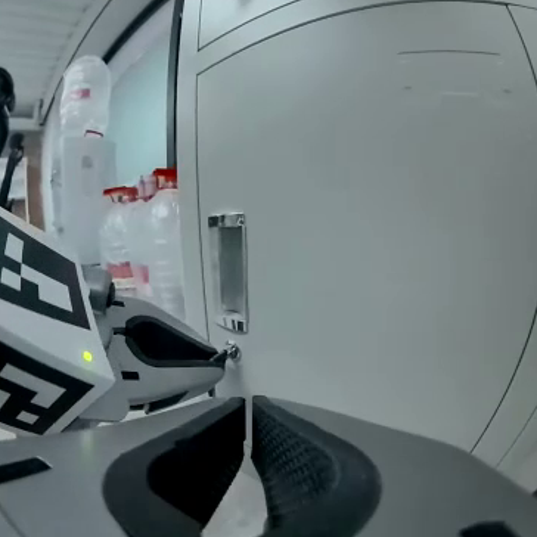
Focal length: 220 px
How far into the scene is the shiny recessed metal handle at (224, 227), counting from the camera, in inches?
Answer:
8.5
what length is the shiny recessed metal handle at (224, 227)
Use inches.
Answer:
4.8
